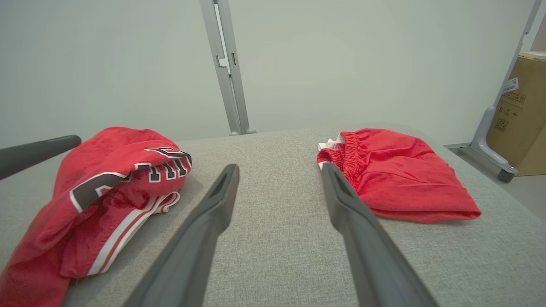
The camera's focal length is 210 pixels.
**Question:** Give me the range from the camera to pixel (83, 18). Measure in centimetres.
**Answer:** roughly 49.9 centimeters

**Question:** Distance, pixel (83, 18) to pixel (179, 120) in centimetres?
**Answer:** roughly 33.8 centimeters

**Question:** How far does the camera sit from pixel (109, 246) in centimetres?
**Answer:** roughly 18.8 centimeters

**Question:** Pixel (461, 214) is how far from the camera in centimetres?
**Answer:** roughly 20.8 centimeters

